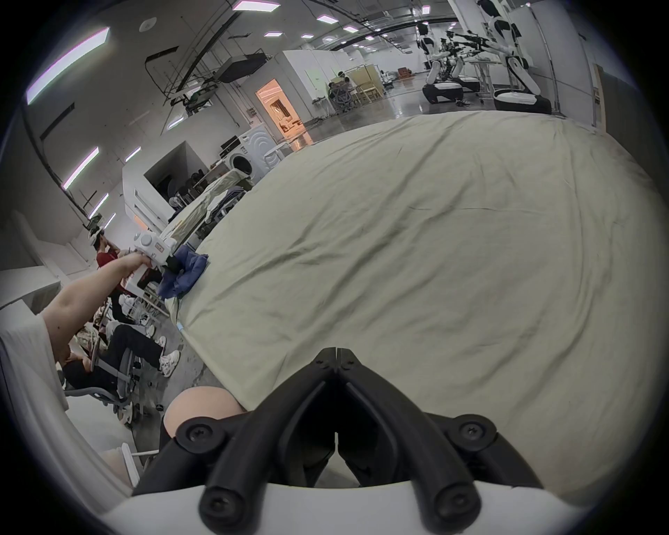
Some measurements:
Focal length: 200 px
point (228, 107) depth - 5.14 m.
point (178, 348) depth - 1.22 m.
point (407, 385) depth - 0.16 m.
